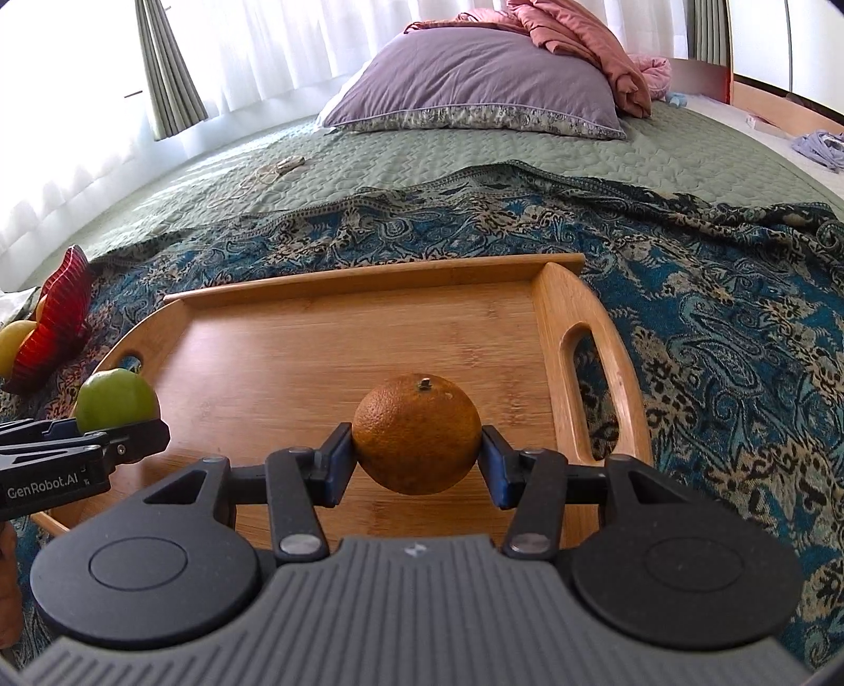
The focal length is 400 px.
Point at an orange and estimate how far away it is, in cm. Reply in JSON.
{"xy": [414, 427], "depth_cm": 11.9}
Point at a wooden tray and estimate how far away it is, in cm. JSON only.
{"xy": [253, 370], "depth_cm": 25.3}
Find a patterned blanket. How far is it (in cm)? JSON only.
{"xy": [725, 303], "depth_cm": 23.0}
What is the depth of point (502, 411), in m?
0.198
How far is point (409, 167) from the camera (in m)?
0.569
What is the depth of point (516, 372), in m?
0.216
